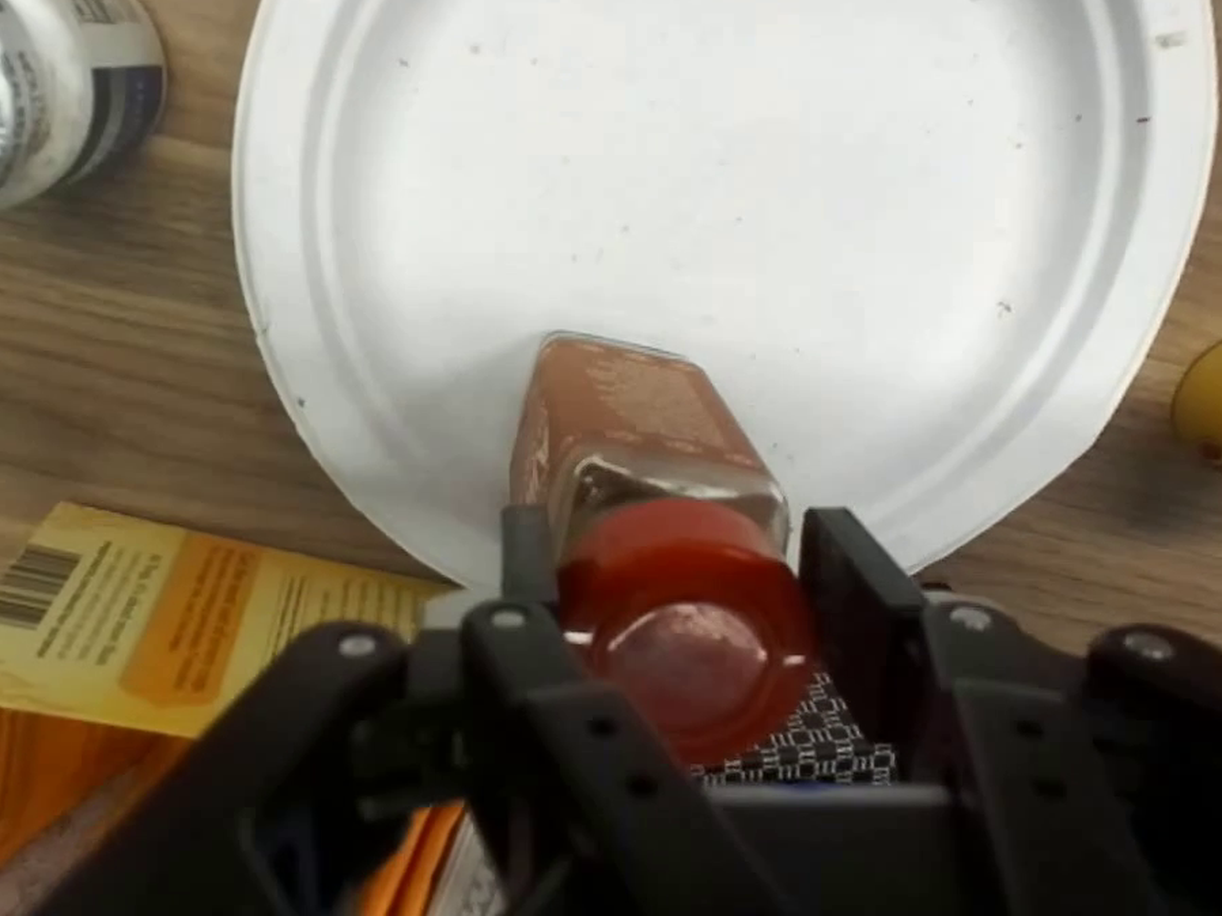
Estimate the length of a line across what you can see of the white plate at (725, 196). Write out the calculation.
Physical size ≈ 22.1 cm
Edges: (238, 264), (1185, 264)
Size in pixels = 1185 - 238 = 947 px
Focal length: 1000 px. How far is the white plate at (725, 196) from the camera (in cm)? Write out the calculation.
Depth = focal length * physical size / size in pixels = 1000 * 22.1 / 947 = 23.3 cm
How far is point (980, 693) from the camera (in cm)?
10.2
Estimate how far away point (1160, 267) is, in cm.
23.5
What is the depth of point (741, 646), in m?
0.15
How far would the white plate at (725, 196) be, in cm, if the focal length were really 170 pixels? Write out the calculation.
Depth = focal length * physical size / size in pixels = 170 * 22.1 / 947 = 4.0 cm
